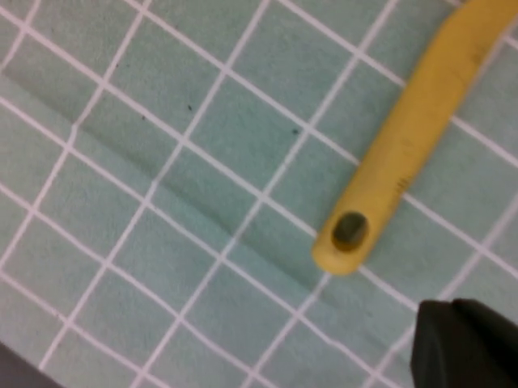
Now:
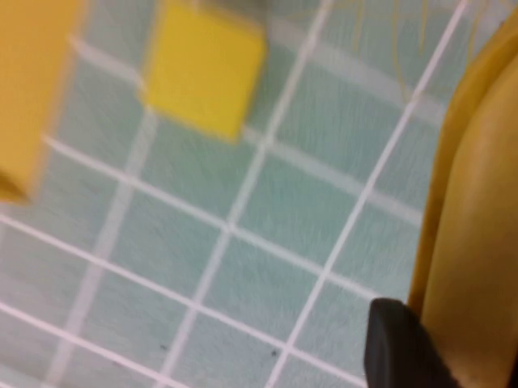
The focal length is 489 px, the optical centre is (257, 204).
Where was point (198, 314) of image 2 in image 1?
[231, 86]
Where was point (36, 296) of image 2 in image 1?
[82, 43]
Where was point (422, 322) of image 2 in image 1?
on the gripper
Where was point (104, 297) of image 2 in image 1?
[145, 54]
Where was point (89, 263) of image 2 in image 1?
[136, 16]
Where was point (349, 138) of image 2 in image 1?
out of view
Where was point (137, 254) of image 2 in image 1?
[183, 12]
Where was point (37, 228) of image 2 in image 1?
out of view
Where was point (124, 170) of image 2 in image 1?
out of view
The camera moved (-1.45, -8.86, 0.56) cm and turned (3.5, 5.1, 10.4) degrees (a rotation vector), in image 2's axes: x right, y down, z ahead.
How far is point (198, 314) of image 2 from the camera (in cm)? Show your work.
Match in image 1: (231, 86)
Lens distortion: small
Corrected for the turn = (231, 86) rotated by (-3.5, -5.1, -10.4) degrees = (170, 127)
Shift in y = 127 - 314 = -187 px
Pixels from centre = 127 - 204 = -77 px
Depth = (focal length * move down - pixels from centre * move ahead) / shift = (489 * (-8.86) - (-77) * 0.56) / (-187) = (-4332.54 - (-43.12)) / (-187) = -4289.42 / (-187) = 22.9 cm
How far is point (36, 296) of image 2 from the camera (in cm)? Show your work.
Match in image 1: (82, 43)
Lens distortion: small
Corrected for the turn = (82, 43) rotated by (-3.5, -5.1, -10.4) degrees = (10, 108)
Shift in y = 108 - 296 = -188 px
Pixels from centre = 108 - 204 = -96 px
Depth = (focal length * move down - pixels from centre * move ahead) / shift = (489 * (-8.86) - (-96) * 0.56) / (-188) = (-4332.54 - (-53.76)) / (-188) = -4278.78 / (-188) = 22.8 cm
